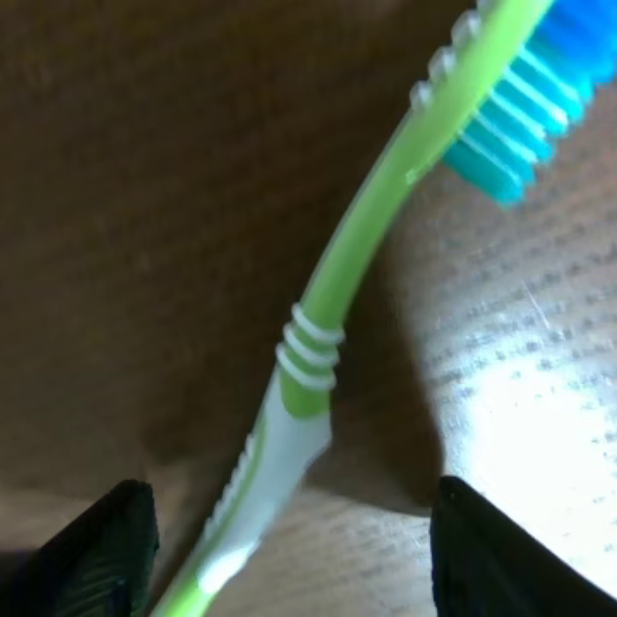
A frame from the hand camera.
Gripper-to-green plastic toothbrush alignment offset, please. right: 3.0 cm, then up: 7.0 cm
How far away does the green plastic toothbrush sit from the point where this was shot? 6.6 cm
